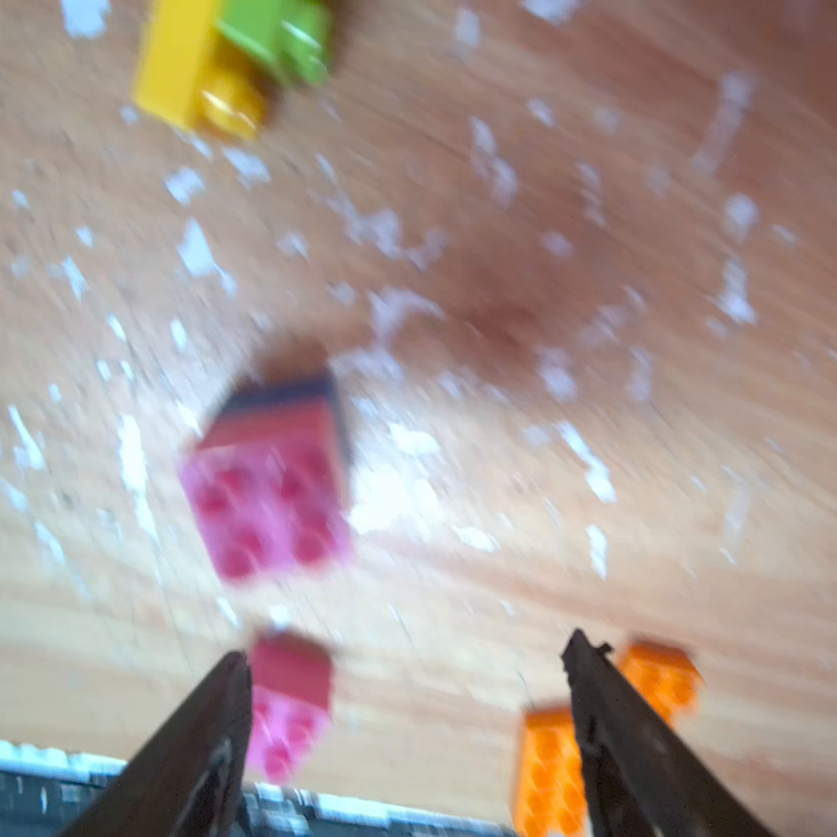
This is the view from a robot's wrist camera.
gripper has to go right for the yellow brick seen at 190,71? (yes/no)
No.
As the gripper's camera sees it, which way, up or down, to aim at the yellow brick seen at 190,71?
Up.
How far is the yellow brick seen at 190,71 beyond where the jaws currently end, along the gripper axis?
About 3.2 cm.
